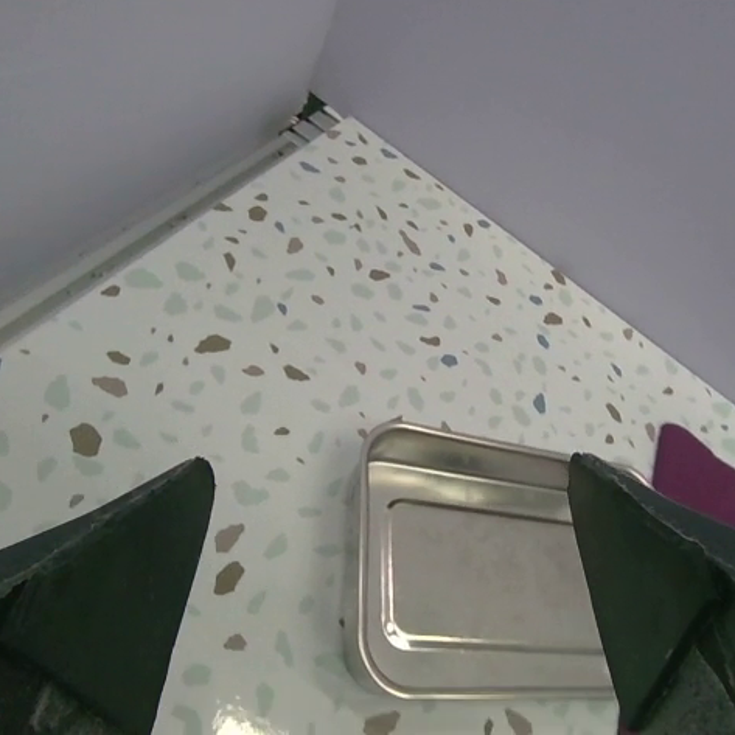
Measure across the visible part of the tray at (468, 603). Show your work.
Actual size ≈ 15.7 cm
Opposite edges: (477, 438), (477, 698)
Size in the image = 698 - 438 = 260 px
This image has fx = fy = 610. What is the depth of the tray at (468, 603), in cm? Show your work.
Distance from the camera = focal length · actual size / size in the image = 610 · 15.7 / 260 = 36.8 cm
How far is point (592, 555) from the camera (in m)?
0.131
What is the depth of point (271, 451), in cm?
38.7
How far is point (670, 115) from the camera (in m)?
0.513
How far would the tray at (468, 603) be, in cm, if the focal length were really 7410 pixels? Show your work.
Distance from the camera = focal length · actual size / size in the image = 7410 · 15.7 / 260 = 447.4 cm
